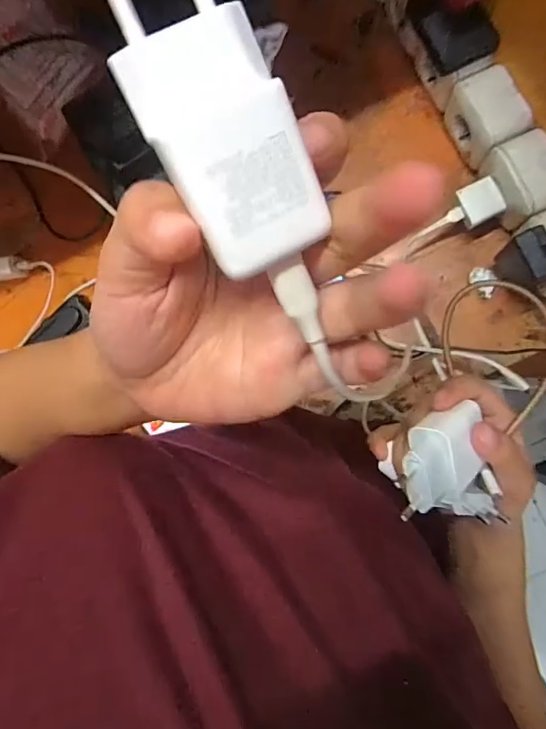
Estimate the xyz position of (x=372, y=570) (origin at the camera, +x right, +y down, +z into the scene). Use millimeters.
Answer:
(46, 94, 226)

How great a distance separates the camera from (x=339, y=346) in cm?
15.2

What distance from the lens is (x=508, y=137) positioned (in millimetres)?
464

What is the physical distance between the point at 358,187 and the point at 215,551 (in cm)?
47.9

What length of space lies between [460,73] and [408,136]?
0.280 ft

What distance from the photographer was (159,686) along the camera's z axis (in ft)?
0.61

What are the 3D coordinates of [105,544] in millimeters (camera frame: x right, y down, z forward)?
(-73, 78, 218)

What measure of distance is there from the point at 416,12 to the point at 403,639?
55.9 centimetres

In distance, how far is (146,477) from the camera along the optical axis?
248 millimetres

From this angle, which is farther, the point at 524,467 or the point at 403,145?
the point at 403,145

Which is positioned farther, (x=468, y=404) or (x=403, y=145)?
(x=403, y=145)

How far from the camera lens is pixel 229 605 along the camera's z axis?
0.21 metres

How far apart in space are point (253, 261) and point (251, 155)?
26 millimetres

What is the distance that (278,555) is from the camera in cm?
23.2

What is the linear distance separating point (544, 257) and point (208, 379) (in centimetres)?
39.4

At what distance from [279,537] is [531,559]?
141.6 centimetres

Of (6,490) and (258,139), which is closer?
(258,139)

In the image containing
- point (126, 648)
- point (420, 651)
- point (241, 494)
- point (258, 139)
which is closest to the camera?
point (258, 139)

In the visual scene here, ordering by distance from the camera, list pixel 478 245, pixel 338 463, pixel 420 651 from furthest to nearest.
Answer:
pixel 478 245 → pixel 338 463 → pixel 420 651

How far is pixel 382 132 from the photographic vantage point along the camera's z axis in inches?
21.73

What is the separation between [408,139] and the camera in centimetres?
55.0

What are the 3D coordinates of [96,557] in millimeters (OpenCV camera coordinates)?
(-75, 82, 214)

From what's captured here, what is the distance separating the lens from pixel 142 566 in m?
0.21
